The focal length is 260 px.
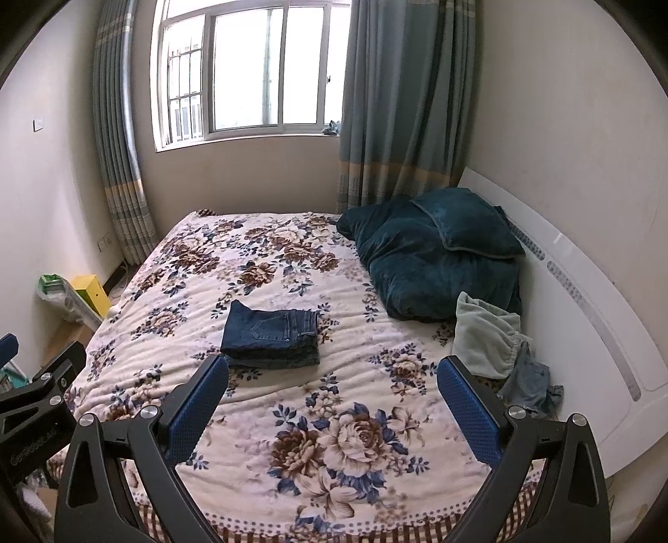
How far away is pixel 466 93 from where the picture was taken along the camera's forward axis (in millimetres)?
1198

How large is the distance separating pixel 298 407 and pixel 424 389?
401mm

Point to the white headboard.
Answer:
[585, 317]

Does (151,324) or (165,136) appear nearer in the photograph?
(151,324)

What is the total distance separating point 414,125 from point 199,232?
1.541 metres

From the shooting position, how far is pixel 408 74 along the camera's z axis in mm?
1177

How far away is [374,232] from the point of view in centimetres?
122.7

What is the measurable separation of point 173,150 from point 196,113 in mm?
370

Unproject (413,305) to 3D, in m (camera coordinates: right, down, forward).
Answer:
(0.302, 0.081, 0.918)

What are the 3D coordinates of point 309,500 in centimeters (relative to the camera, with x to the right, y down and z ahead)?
(-5.7, 53.5, 46.7)

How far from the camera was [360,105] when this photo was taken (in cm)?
130.6

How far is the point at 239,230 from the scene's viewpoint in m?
1.436

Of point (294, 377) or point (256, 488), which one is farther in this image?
point (294, 377)

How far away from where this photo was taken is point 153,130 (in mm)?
1338

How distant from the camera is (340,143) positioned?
1.501m

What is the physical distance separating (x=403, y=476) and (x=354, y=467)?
13.8cm

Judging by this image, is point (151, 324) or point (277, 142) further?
point (277, 142)

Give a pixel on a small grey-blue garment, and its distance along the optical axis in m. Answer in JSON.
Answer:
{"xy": [528, 384], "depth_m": 0.670}

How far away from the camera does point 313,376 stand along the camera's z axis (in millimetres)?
775
